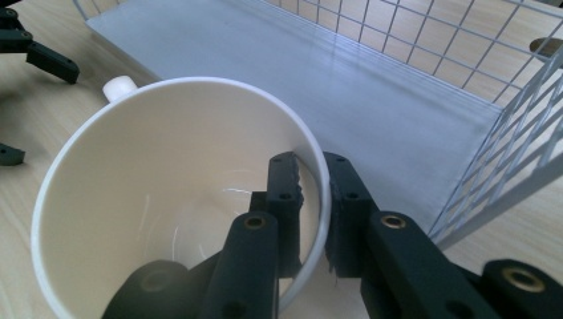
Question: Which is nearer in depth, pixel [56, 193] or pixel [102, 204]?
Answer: Comparing how far pixel [56, 193] and pixel [102, 204] are from the camera, the nearer is pixel [56, 193].

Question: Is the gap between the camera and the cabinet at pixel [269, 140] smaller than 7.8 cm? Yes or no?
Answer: I don't see any cabinet in this image.

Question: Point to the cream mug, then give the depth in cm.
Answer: [166, 198], 16.9 cm

